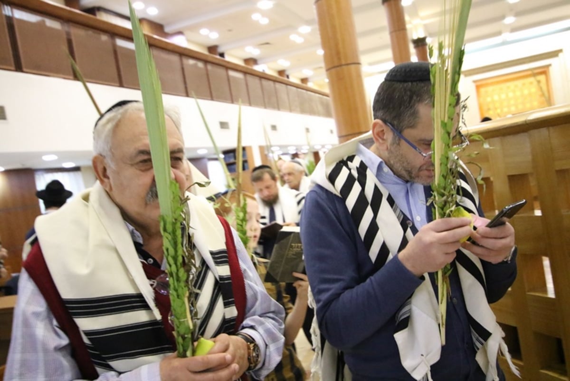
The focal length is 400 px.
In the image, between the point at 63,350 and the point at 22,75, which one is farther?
the point at 22,75

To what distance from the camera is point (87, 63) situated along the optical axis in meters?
6.78

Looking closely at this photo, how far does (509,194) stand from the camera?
1.54m

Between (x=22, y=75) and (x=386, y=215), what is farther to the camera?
(x=22, y=75)

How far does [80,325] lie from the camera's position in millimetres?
953

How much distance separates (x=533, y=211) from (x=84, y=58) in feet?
23.3

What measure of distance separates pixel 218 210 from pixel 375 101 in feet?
3.77

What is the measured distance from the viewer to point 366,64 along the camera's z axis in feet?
59.7

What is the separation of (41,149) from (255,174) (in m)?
3.88

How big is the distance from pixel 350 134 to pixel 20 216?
685 cm

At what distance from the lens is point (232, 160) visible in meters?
11.2

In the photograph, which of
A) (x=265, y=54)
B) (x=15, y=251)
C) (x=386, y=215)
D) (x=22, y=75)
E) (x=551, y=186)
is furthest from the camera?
(x=265, y=54)

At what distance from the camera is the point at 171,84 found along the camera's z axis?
8.58 metres

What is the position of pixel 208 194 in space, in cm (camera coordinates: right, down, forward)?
(-41, 2, 216)

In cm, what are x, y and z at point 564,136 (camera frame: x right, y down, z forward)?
(93, -18, 135)

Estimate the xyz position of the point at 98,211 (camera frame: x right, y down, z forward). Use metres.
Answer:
(-0.50, 0.06, 1.07)

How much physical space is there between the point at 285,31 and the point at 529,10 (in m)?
8.16

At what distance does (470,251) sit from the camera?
109 centimetres

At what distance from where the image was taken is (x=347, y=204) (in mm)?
1164

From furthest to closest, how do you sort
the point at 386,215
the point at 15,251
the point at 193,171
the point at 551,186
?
the point at 15,251
the point at 193,171
the point at 551,186
the point at 386,215

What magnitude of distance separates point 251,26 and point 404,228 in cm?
1225

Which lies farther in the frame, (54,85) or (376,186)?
(54,85)

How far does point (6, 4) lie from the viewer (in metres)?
5.59
